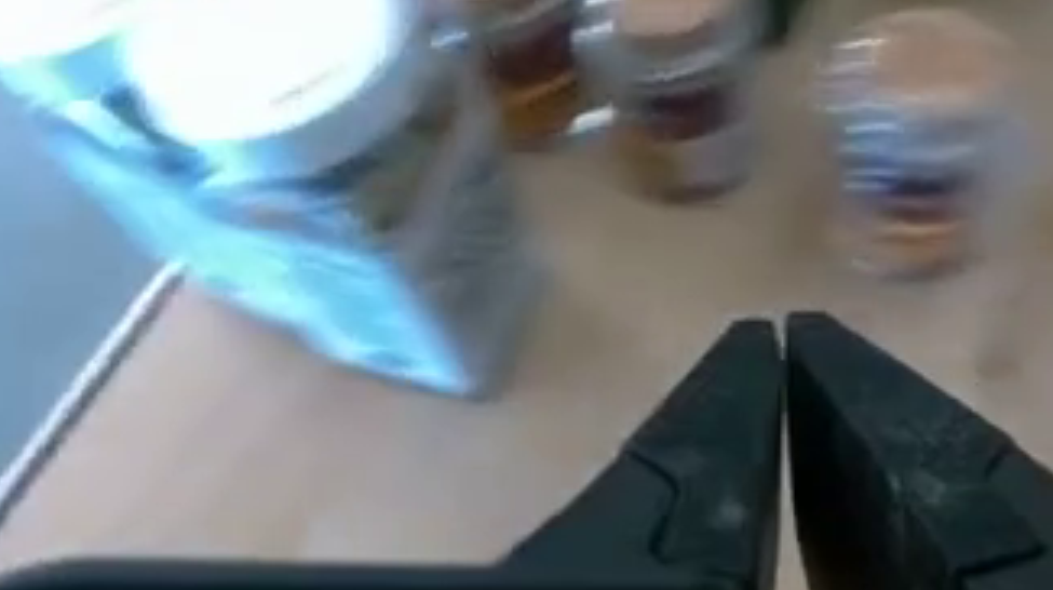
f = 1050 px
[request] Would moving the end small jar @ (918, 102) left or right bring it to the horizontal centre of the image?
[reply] left
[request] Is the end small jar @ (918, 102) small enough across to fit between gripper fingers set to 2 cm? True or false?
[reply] False.
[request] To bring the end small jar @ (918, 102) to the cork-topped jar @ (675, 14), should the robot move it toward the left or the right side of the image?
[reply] left
